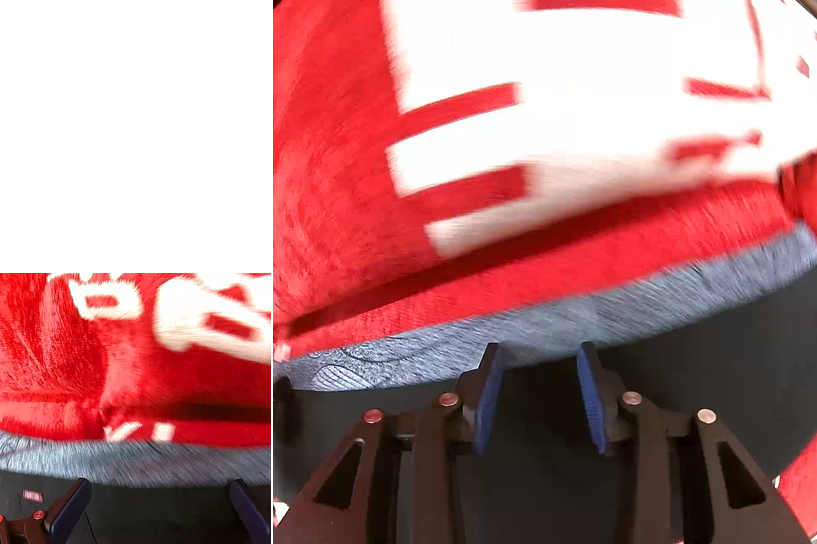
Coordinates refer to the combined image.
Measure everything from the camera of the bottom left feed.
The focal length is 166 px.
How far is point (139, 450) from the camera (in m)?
0.13
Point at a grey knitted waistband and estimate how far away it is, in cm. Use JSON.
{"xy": [131, 463], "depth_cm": 13.2}
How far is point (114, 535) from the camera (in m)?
0.11
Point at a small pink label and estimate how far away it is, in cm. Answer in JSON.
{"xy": [32, 495], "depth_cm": 12.5}
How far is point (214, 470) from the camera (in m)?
0.12
